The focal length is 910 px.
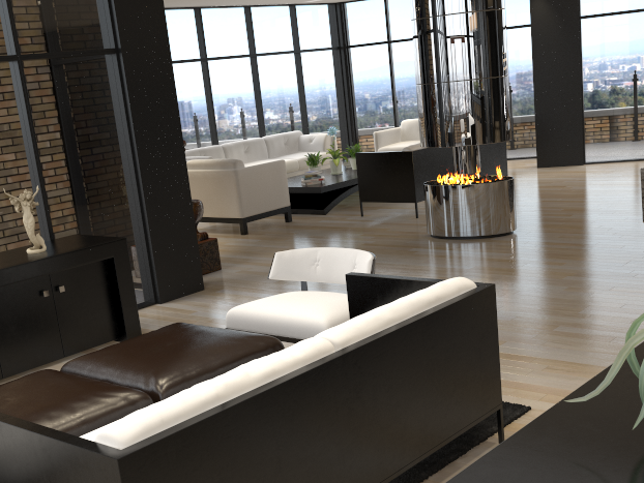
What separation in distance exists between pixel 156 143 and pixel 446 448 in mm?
4216

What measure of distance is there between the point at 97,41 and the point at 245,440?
497 cm

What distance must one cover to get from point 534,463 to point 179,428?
1.43 m

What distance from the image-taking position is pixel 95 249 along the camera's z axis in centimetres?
619

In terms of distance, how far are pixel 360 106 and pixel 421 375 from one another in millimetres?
12225

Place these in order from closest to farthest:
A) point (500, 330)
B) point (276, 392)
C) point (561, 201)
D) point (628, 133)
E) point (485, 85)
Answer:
1. point (276, 392)
2. point (500, 330)
3. point (485, 85)
4. point (561, 201)
5. point (628, 133)

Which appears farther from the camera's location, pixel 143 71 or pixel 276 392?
pixel 143 71

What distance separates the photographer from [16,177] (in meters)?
6.60

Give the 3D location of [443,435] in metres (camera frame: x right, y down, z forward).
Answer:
(0.50, 0.80, 3.72)

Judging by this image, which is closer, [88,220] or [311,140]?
[88,220]

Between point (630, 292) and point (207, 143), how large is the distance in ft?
26.4

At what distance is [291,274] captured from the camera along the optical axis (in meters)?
5.62

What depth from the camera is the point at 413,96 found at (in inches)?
597

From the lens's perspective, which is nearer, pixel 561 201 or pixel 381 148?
pixel 561 201

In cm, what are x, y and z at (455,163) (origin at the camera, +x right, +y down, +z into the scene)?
(128, -74, 889)

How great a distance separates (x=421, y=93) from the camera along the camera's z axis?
28.8 ft

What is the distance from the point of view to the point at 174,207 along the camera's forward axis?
24.9 feet

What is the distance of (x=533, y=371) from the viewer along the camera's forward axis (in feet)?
16.4

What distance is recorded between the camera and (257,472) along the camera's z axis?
2.90 metres

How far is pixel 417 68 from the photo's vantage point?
28.8 ft

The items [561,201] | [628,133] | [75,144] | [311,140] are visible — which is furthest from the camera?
[311,140]

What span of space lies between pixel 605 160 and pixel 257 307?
927 centimetres

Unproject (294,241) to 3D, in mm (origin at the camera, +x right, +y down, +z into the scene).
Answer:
(-290, 4, 9691)
